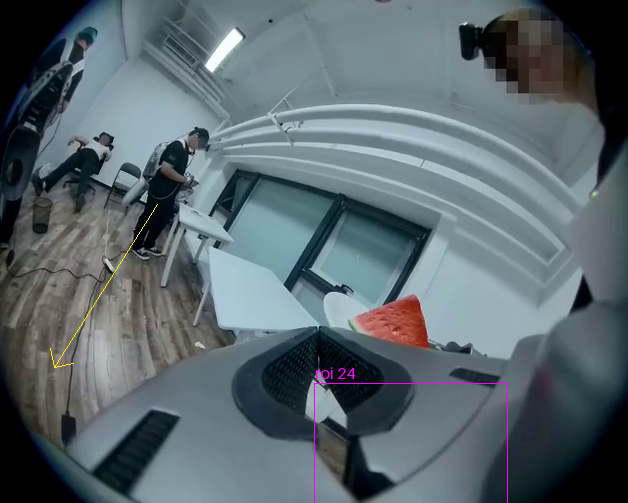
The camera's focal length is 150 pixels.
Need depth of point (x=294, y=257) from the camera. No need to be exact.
~158 cm
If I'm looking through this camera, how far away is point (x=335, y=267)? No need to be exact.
~139 cm
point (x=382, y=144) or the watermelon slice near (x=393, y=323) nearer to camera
The watermelon slice near (x=393, y=323)
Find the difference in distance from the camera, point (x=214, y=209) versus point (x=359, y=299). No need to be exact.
~145 cm
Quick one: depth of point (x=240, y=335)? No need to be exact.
~52 cm
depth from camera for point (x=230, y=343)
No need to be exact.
~114 cm
